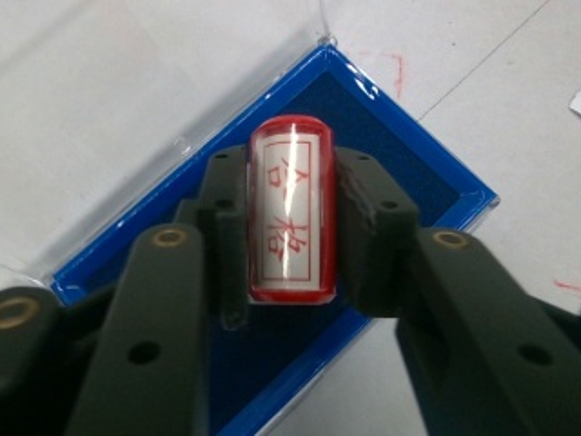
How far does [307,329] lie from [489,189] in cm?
7.7

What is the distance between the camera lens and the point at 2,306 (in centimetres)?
5.9

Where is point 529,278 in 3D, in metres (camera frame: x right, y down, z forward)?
(0.087, 0.022, 0.149)

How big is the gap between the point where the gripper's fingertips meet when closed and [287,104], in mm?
52

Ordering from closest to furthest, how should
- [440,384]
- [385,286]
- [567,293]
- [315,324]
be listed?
1. [440,384]
2. [385,286]
3. [315,324]
4. [567,293]

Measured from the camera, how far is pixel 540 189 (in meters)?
0.156

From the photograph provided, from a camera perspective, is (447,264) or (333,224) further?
(333,224)

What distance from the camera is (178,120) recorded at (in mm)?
157

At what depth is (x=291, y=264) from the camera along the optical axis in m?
0.099

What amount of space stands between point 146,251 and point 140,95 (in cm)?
10.9

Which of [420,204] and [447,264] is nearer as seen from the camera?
[447,264]

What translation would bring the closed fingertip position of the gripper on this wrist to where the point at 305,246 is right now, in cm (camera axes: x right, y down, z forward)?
(0.7, 1.2, -0.8)

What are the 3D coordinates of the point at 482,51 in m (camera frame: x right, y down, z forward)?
(0.078, -0.068, 0.167)

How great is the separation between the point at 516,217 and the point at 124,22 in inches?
7.01

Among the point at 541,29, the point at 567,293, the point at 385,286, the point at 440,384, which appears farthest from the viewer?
the point at 541,29

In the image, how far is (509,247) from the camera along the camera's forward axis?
0.151 metres

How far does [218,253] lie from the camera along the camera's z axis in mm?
84

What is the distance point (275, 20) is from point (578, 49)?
4.90 inches

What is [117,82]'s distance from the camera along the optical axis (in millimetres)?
159

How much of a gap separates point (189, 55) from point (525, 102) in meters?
0.138

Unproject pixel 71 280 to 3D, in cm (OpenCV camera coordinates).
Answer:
(-7.3, 2.1, 12.6)

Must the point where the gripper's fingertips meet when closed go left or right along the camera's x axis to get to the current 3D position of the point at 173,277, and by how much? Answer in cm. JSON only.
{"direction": "left", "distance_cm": 1.7}

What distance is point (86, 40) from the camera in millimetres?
163

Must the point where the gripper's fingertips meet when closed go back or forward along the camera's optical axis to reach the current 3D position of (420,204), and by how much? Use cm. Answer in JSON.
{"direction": "forward", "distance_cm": 3.0}

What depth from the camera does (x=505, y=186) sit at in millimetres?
156

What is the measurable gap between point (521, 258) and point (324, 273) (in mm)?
91
